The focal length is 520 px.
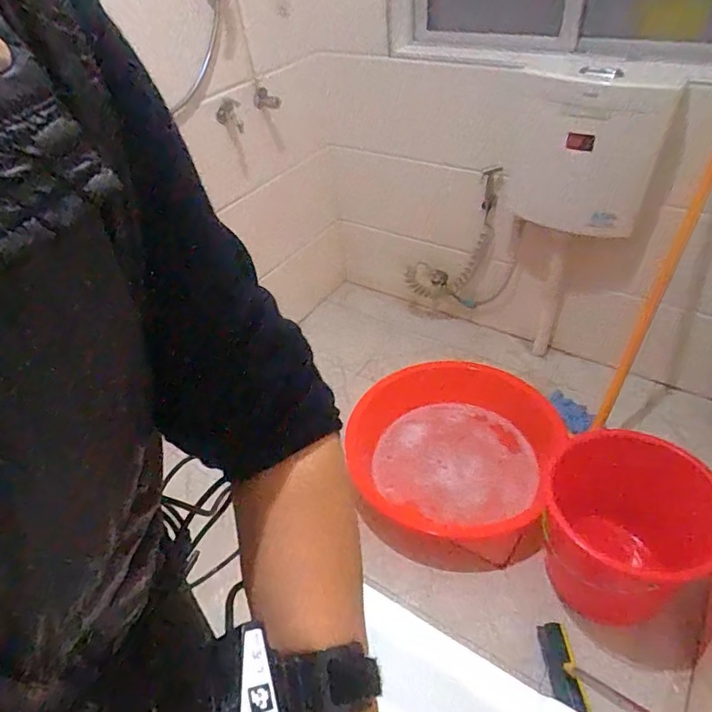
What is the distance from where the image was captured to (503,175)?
4.793ft

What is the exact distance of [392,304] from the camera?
2.10m

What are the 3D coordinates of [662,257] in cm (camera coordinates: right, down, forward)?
(82.2, -26.6, 137.3)

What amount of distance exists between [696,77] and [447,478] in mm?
1120

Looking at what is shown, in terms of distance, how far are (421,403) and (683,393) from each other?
79.9cm

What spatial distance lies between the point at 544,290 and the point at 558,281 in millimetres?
64

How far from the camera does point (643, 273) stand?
56.40 inches

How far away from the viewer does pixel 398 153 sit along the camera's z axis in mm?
1728

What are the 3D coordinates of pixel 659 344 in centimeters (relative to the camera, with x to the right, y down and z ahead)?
(92.4, -3.5, 155.4)

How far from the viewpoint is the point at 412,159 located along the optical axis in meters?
1.70

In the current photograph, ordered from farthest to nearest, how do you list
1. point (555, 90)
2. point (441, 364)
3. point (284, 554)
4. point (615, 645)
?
point (441, 364), point (555, 90), point (615, 645), point (284, 554)

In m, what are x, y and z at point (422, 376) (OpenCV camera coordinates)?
(0.207, 0.064, 1.600)

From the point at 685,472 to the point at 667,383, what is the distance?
58.2cm

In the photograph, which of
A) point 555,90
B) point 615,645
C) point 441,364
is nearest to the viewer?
point 615,645

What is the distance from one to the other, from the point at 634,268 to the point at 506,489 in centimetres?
71.7

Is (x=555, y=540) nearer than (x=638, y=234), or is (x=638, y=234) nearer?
(x=555, y=540)

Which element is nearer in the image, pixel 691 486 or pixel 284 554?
pixel 284 554

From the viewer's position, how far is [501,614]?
120.7 centimetres

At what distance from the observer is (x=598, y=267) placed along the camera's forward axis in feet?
4.89

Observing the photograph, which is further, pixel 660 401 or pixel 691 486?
pixel 660 401

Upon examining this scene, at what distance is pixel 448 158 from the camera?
1.66 meters

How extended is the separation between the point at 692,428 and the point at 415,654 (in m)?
1.46

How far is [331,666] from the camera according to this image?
0.30m
